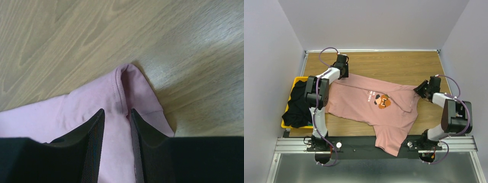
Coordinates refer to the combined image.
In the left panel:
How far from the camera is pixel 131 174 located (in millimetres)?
184

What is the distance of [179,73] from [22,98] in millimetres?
306

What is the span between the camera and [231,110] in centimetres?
12.5

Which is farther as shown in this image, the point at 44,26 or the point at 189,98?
the point at 44,26

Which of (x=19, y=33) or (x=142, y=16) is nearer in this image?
(x=142, y=16)

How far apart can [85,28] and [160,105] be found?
13.1cm

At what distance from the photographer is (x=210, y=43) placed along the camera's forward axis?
123 millimetres

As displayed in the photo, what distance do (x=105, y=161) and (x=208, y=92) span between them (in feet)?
0.504

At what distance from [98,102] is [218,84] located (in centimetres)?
12.3

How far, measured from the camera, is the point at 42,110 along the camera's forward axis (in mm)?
266

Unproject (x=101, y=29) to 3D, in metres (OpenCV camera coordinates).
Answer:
(-0.026, -0.073, 0.175)

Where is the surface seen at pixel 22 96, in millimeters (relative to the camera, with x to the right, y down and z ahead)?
(-204, 7, 300)

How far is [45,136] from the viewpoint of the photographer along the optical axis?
0.916 feet

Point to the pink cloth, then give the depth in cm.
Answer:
(122, 87), 15.4 cm

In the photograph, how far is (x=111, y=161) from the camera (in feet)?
0.643

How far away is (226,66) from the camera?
0.121m

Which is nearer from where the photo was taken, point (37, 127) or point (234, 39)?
point (234, 39)

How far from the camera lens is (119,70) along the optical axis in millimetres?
152
